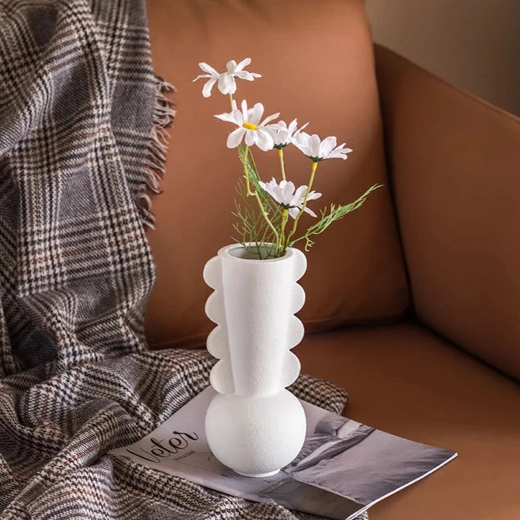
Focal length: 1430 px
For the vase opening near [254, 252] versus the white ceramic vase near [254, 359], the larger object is the white ceramic vase.
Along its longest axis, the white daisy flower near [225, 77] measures 6 centimetres.
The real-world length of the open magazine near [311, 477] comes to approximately 34 centimetres.
